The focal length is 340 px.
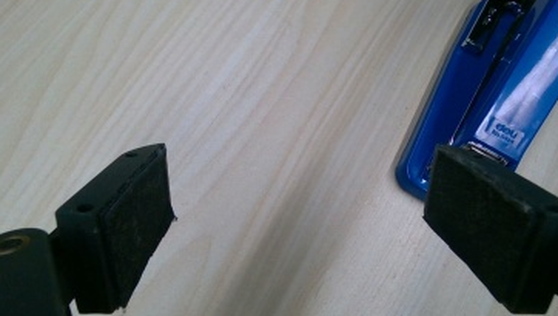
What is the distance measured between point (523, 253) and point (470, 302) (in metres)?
0.11

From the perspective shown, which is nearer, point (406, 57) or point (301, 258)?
point (301, 258)

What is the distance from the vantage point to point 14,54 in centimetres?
19.0

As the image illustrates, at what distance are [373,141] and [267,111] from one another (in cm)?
6.0

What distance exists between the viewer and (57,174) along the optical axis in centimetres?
17.1

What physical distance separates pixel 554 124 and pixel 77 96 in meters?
0.26

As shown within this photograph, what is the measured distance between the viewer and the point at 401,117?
18.5cm

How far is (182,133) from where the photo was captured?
17.9 cm

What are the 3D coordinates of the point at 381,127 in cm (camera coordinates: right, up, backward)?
(5.6, 1.7, -18.3)

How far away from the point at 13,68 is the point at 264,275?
7.14 inches

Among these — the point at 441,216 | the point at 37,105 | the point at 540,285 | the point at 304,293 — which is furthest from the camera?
the point at 37,105

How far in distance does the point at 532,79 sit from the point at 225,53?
0.496 ft

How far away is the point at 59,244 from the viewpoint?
6.8 cm

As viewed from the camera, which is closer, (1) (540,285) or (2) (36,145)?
(1) (540,285)

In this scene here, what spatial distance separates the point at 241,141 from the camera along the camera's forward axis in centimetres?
17.9

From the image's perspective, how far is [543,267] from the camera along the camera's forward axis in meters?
0.07

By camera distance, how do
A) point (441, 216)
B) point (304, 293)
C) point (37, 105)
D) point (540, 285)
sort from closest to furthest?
1. point (540, 285)
2. point (441, 216)
3. point (304, 293)
4. point (37, 105)

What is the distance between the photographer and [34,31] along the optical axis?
0.640 ft

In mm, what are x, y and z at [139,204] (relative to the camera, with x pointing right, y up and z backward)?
(-35, -11, -82)

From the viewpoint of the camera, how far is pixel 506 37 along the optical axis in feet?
0.58

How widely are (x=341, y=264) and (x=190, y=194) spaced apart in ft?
0.27

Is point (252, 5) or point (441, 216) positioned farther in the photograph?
point (252, 5)

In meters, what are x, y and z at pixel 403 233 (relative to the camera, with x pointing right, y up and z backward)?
(0.062, -0.038, -0.166)
